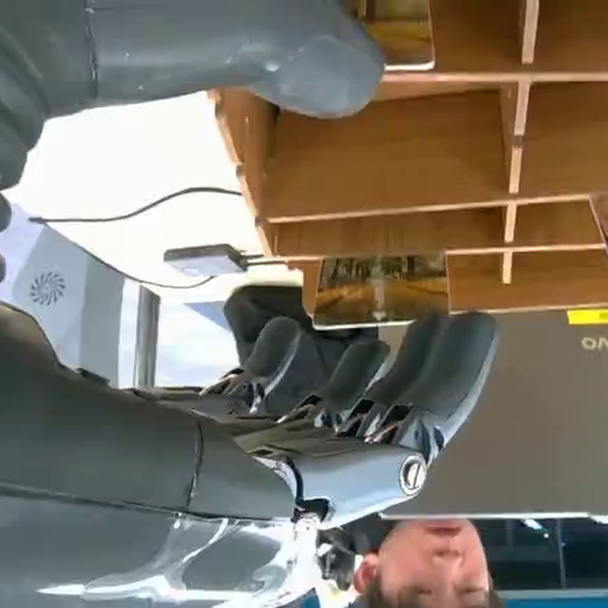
Check the length of the card near <389, 290>. In millimetres, please. Number only. 53
